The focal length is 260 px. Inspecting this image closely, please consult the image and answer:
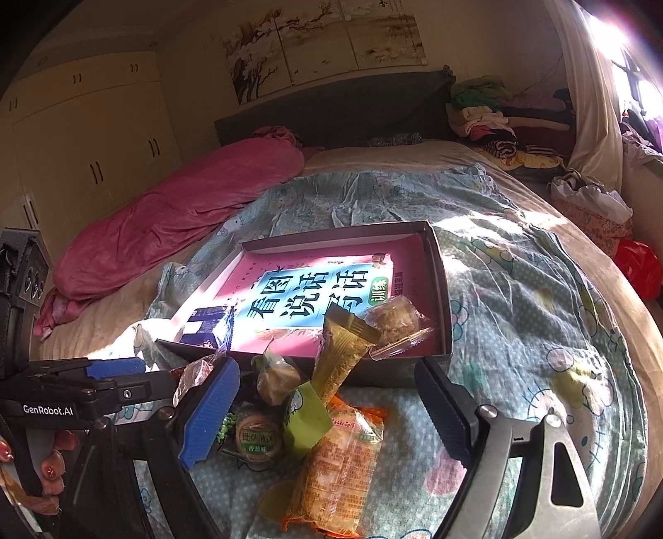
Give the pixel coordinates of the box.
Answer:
(439, 290)

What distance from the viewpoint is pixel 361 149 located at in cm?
147.7

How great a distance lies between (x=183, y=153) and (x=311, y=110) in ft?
5.400

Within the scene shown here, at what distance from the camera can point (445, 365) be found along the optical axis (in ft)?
0.513

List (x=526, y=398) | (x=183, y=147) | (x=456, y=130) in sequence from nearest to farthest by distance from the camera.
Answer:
(x=526, y=398) < (x=456, y=130) < (x=183, y=147)

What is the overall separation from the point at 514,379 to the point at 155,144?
317.6cm

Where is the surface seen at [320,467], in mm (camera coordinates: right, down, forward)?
(-5, 107, 127)

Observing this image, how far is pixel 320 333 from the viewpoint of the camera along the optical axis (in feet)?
0.793

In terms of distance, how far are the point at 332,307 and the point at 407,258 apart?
17.5 cm

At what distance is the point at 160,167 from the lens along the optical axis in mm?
2089

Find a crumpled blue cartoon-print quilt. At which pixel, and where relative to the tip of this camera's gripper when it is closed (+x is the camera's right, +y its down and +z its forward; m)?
(518, 290), offset (0.197, -0.036, 0.083)

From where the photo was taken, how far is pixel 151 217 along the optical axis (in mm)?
598

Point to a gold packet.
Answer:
(344, 348)

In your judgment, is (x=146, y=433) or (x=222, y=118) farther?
(x=222, y=118)

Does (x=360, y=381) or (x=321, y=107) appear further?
(x=321, y=107)

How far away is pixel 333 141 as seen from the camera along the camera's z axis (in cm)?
181.8

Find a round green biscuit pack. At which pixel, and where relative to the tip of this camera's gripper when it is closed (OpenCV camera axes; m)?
(257,435), offset (-0.050, 0.065, 0.023)

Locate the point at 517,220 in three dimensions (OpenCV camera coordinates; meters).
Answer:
(0.331, -0.122, 0.344)

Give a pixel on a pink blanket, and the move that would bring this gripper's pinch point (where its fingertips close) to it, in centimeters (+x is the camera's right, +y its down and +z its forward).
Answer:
(187, 216), offset (-41.5, -25.3, 51.3)

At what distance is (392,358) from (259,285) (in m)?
0.235

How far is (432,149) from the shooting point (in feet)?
3.676

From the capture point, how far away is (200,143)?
2.205 m

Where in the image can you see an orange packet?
(340, 456)
